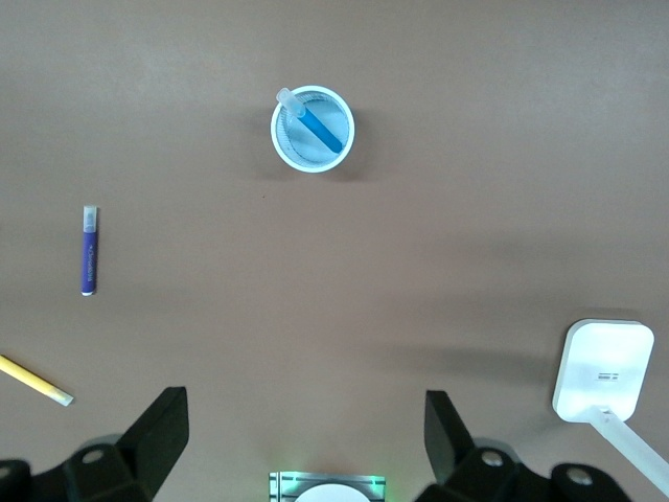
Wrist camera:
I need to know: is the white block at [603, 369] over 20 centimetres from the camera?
Yes.
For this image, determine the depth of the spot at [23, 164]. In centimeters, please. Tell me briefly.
Roughly 54.3 centimetres.
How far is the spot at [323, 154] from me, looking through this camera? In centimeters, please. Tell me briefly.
It's about 52.8 centimetres away.
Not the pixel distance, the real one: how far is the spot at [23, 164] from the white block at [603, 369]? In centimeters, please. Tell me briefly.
Estimated: 87.2 centimetres.
